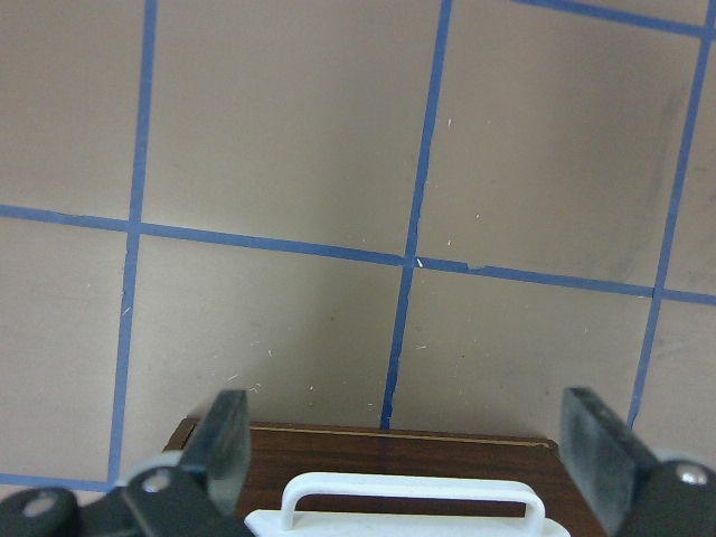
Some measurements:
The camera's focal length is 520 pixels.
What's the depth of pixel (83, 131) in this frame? ~43.4 centimeters
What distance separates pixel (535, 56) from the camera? ~46.0 centimeters
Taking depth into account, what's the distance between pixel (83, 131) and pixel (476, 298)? ~36.7 centimeters
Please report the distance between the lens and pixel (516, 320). ~48.5 centimeters
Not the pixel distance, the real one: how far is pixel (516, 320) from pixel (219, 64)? ~34.5 centimeters
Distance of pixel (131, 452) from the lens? ~46.7 centimeters
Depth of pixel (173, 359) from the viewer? ~46.1 centimeters
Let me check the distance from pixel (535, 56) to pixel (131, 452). ~50.2 centimeters
